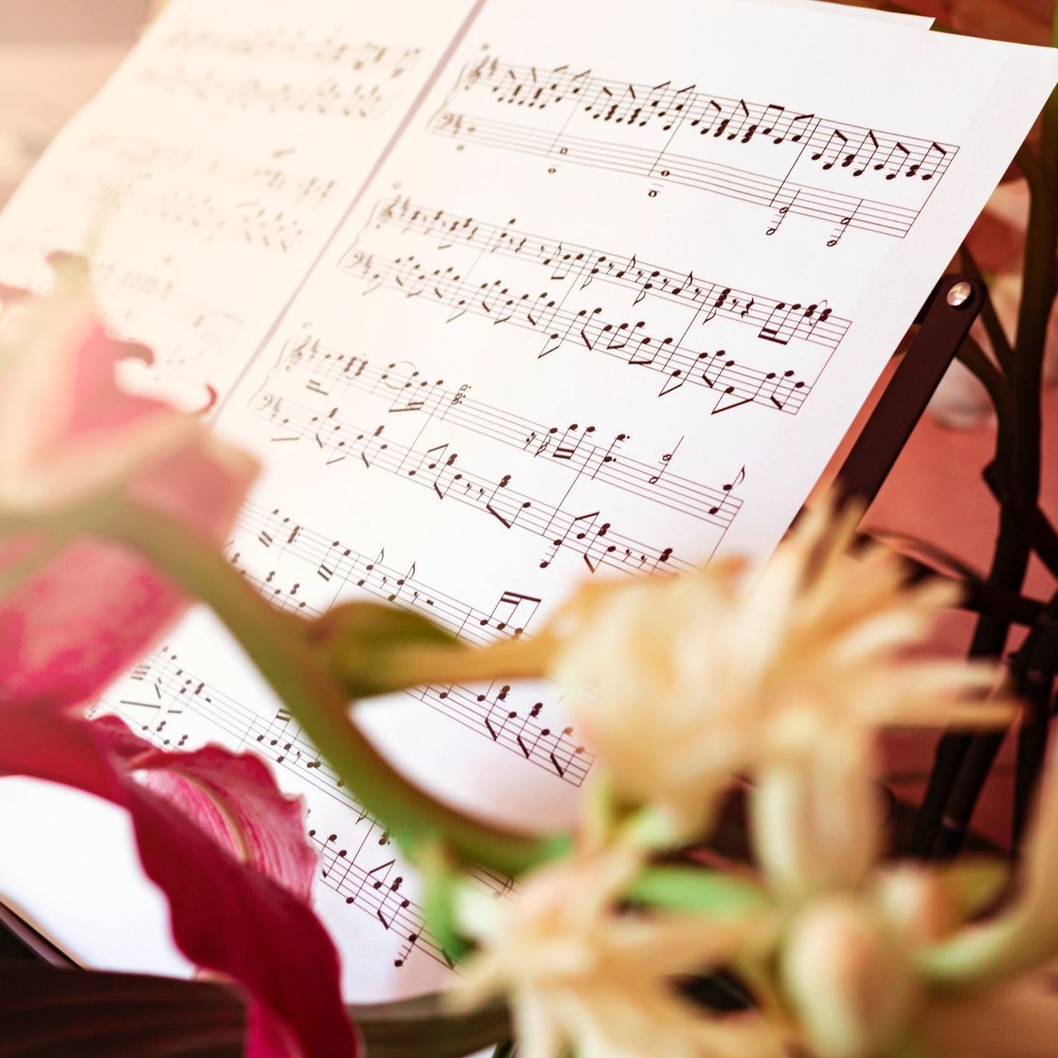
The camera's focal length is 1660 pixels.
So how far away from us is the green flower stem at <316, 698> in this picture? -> 31.0 cm
